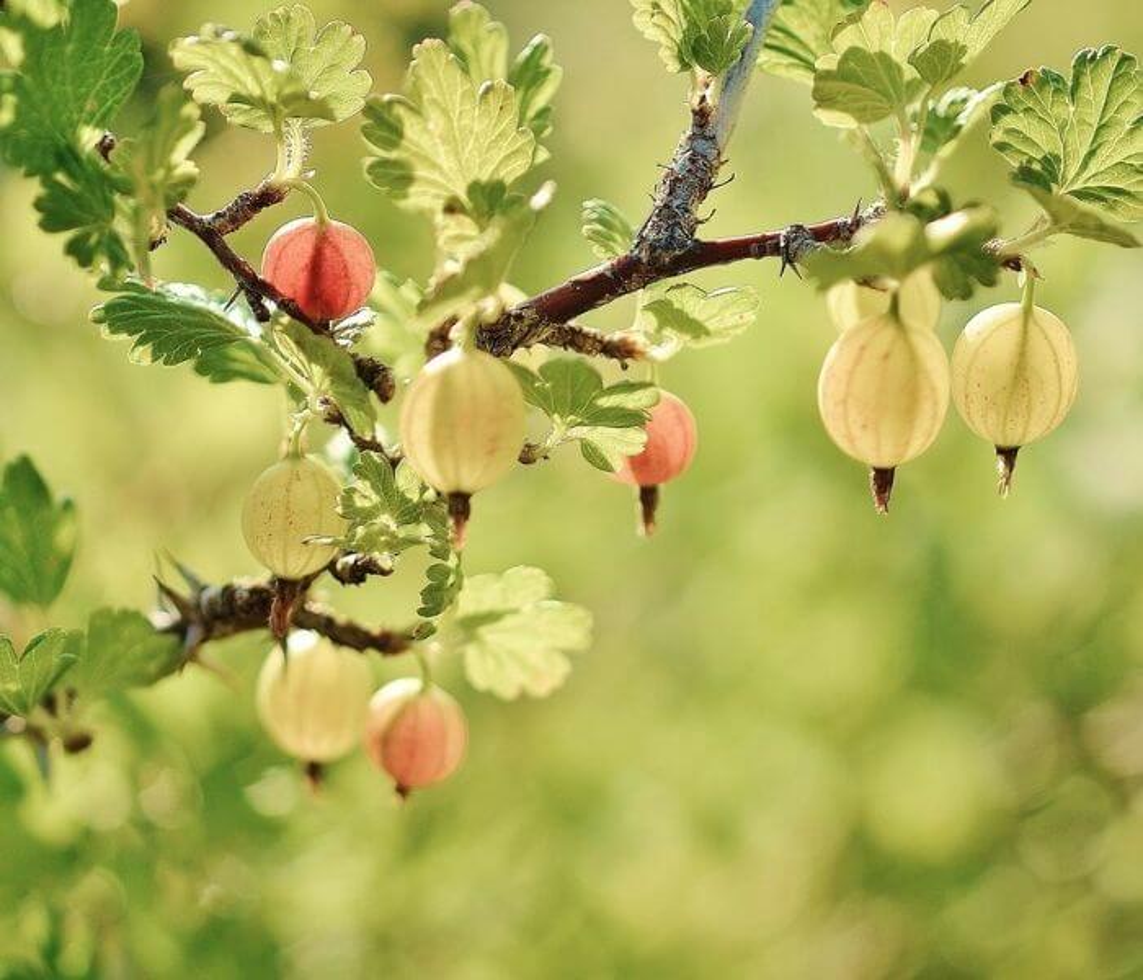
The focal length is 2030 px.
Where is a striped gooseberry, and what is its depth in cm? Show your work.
Pixel: (884, 396)
Endpoints: (877, 508), (890, 314)
Size in the image = √((890 - 877)² + (508 - 314)²) = 194 px
Physical size ≈ 2.2 cm
Depth = focal length · physical size / size in the image = 2030 · 2.2 / 194 = 23.0 cm
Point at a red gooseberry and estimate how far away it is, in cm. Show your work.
Pixel: (320, 267)
Endpoints: (266, 244), (371, 289)
Size in the image = √((371 - 266)² + (289 - 244)²) = 114 px
Physical size ≈ 1.4 cm
Depth = focal length · physical size / size in the image = 2030 · 1.4 / 114 = 24.9 cm
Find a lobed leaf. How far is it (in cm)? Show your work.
Pixel: (1078, 139)
Endpoints: (1062, 75), (1101, 239)
Size in the image = √((1101 - 1062)² + (239 - 75)²) = 169 px
Physical size ≈ 1.9 cm
Depth = focal length · physical size / size in the image = 2030 · 1.9 / 169 = 22.8 cm
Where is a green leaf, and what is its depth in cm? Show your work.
Pixel: (916, 252)
Endpoints: (807, 262), (995, 236)
Size in the image = √((995 - 807)² + (262 - 236)²) = 190 px
Physical size ≈ 1.9 cm
Depth = focal length · physical size / size in the image = 2030 · 1.9 / 190 = 20.3 cm
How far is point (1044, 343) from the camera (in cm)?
23.9
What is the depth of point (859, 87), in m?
0.230
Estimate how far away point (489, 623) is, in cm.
30.8
